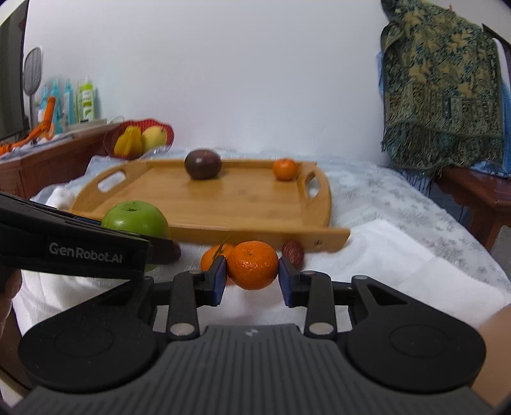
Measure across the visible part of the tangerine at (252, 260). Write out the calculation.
Real size ≈ 3.0 cm
Edge pixels: (252, 240), (252, 290)
Size in pixels = 290 − 240 = 50 px
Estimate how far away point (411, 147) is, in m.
0.584
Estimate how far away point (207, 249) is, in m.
0.239
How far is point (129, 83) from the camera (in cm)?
75.8
